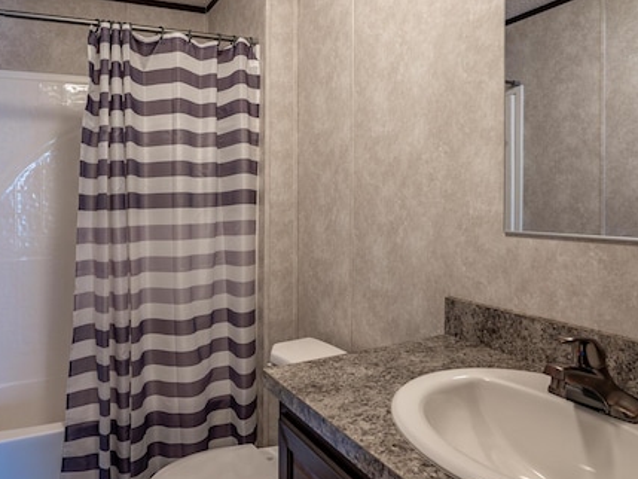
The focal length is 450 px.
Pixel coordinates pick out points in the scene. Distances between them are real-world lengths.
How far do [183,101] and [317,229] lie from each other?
0.75 metres

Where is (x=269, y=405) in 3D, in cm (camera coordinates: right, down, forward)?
(-22, 73, 200)

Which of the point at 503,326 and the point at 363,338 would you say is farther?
the point at 363,338

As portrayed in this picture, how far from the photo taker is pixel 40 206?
2291 mm

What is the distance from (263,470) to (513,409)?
978 mm

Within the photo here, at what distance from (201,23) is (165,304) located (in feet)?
5.89

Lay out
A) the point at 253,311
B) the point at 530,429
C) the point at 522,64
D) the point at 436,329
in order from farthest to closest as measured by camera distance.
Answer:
the point at 253,311 > the point at 436,329 > the point at 522,64 > the point at 530,429

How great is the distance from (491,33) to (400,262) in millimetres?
688

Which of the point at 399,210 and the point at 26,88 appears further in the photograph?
the point at 26,88

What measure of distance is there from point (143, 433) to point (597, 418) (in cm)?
162

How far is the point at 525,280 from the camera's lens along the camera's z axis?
108 centimetres

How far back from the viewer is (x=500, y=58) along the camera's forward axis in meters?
1.11

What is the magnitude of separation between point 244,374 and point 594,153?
1.51 meters

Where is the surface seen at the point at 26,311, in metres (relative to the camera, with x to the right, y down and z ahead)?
(-1.56, 0.38, 2.28)

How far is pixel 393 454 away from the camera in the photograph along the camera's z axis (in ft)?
2.14

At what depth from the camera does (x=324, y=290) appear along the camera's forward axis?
183cm

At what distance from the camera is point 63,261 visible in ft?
7.72

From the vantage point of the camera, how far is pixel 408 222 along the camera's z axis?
1402 millimetres

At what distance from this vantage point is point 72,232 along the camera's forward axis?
2.37 m

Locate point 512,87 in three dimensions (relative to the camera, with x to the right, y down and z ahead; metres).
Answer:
(0.46, -0.37, 1.09)

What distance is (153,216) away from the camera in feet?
5.66

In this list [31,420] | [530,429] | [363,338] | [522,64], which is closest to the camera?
[530,429]

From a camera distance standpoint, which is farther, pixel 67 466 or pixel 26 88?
pixel 26 88
